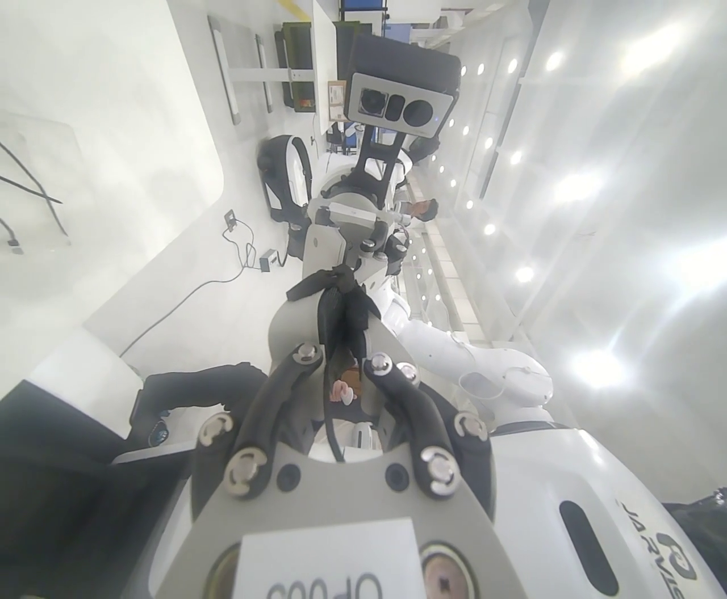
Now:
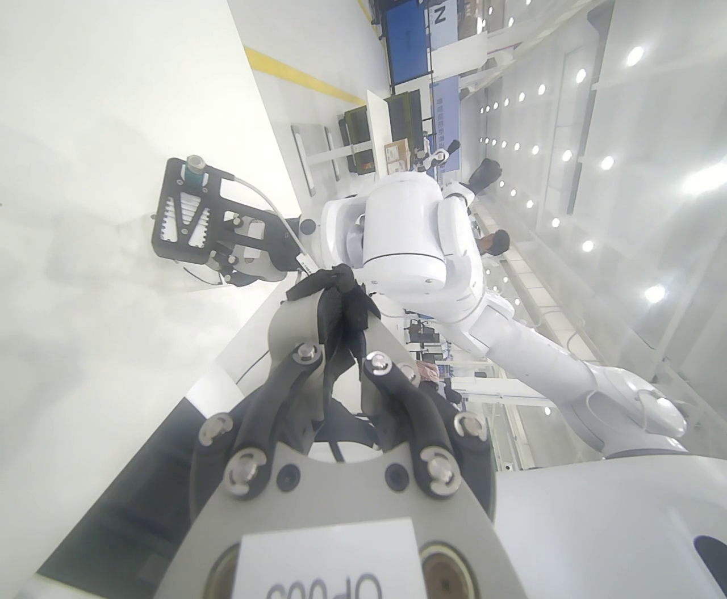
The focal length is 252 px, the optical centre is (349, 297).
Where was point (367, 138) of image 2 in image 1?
[308, 66]
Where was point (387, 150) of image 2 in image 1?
[331, 88]
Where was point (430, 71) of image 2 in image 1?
[385, 8]
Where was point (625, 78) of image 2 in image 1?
[544, 80]
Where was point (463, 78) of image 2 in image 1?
[415, 30]
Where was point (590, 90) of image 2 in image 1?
[517, 83]
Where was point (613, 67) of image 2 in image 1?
[537, 66]
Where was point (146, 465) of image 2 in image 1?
out of view
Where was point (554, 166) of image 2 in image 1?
[477, 151]
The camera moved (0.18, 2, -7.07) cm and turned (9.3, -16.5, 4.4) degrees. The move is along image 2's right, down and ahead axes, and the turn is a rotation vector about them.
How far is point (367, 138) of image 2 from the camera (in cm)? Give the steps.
Same point in image 1: (308, 66)
Lens distortion: small
Corrected for the turn = (308, 66) rotated by (-9.3, 16.5, -4.4) degrees = (368, 135)
Parallax in y = 135 - 138 = -3 px, too small to triangulate
Estimated depth ≈ 271.8 cm
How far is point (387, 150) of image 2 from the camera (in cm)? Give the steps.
Same point in image 1: (331, 88)
Lens distortion: small
Corrected for the turn = (331, 88) rotated by (-9.3, 16.5, -4.4) degrees = (389, 147)
Parallax in y = 147 - 150 = -3 px, too small to triangulate
Estimated depth ≈ 182.1 cm
